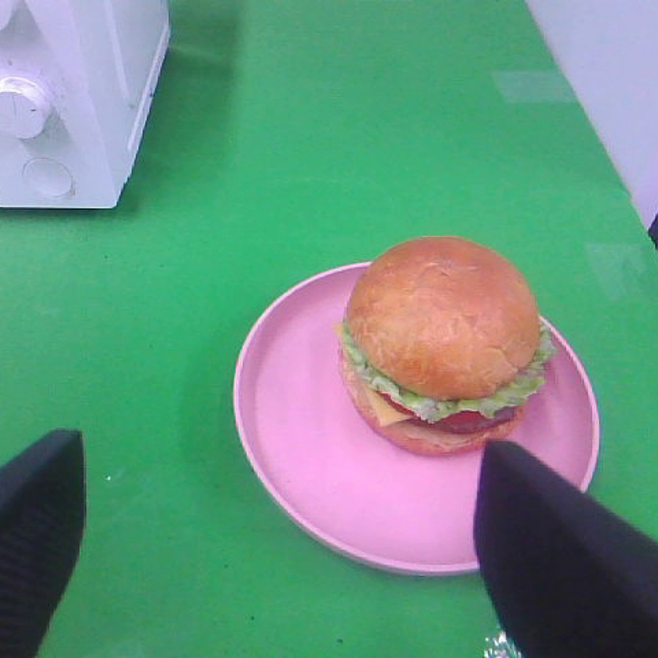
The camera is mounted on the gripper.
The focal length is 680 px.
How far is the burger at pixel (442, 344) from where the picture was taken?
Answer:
The z-distance from the camera to the burger at pixel (442, 344) is 32.2 centimeters.
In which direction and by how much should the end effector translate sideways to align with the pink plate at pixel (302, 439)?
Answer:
The lateral shift required before the jaws line up with the pink plate at pixel (302, 439) is 1.3 centimeters right.
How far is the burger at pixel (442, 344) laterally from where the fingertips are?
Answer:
The left-right offset of the burger at pixel (442, 344) with respect to the end effector is 7.6 centimeters right.
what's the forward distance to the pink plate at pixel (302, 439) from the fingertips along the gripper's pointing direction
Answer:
Counting only the direction the gripper points, the pink plate at pixel (302, 439) is ahead of the jaw tips by 23.4 centimeters.
